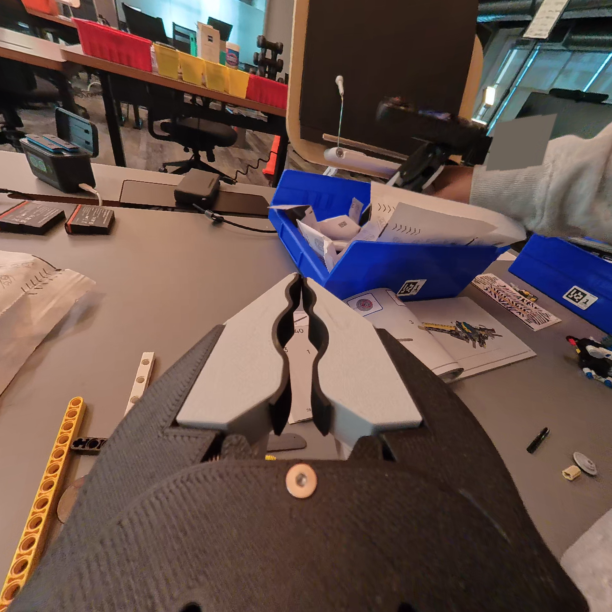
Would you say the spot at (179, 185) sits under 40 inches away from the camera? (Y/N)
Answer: Y
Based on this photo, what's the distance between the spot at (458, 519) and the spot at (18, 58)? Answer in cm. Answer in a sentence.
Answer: The direct distance between the spot at (458, 519) and the spot at (18, 58) works out to 177.3 centimetres.
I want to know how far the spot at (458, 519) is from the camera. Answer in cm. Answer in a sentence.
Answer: The camera is separated from the spot at (458, 519) by 4.5 centimetres.
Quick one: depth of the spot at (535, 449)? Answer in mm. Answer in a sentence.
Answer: The spot at (535, 449) appears at a camera distance of 240 millimetres.
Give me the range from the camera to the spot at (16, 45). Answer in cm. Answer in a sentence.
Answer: The estimated depth of the spot at (16, 45) from the camera is 105.9 centimetres.
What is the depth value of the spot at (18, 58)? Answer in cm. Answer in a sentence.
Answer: The estimated depth of the spot at (18, 58) from the camera is 98.6 centimetres.
